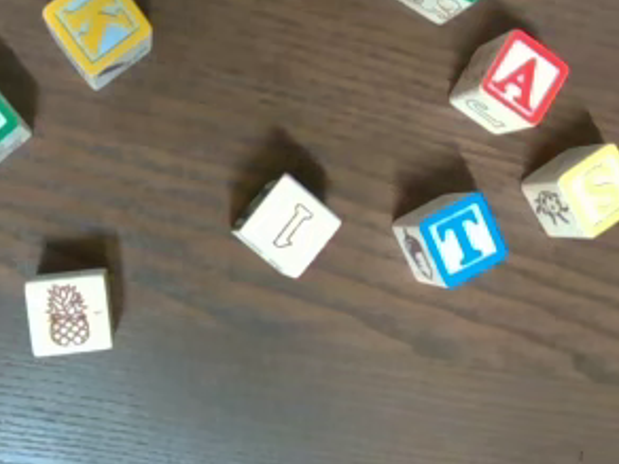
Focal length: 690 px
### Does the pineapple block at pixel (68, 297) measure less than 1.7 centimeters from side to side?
No.

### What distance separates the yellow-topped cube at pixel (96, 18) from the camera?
25.3 centimeters.

